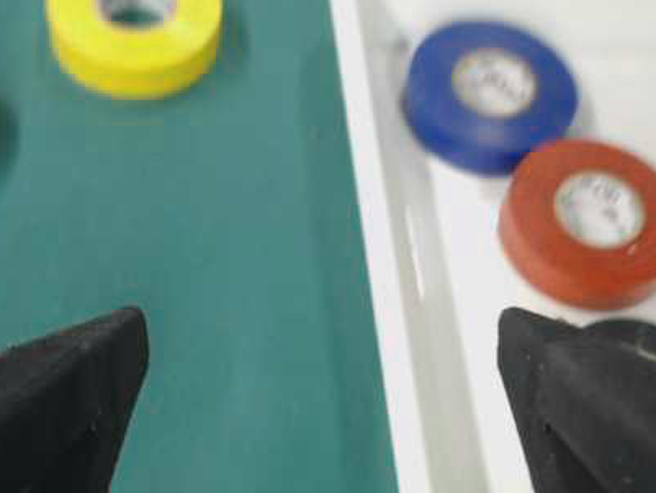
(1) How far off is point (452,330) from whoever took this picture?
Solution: Approx. 40.2 centimeters.
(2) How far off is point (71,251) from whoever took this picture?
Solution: Approx. 40.2 centimeters.
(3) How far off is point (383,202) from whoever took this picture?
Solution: Approx. 38.3 centimeters.
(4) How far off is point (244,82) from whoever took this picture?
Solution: Approx. 45.7 centimeters.
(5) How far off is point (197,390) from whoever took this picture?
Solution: Approx. 37.8 centimeters.
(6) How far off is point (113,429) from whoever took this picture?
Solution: Approx. 14.1 centimeters.
